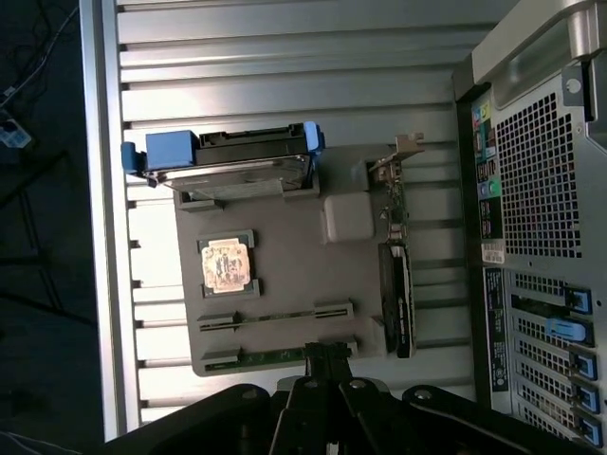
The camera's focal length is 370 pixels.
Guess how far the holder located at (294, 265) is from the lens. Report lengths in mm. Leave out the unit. 362
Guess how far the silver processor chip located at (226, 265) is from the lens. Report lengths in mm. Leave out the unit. 348
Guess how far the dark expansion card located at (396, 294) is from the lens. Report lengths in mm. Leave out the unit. 291
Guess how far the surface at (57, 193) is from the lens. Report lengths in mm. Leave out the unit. 1160
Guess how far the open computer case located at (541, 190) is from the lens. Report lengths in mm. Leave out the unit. 267
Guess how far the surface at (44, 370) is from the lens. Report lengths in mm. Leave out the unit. 1158
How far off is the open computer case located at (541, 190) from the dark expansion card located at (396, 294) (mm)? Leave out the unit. 129
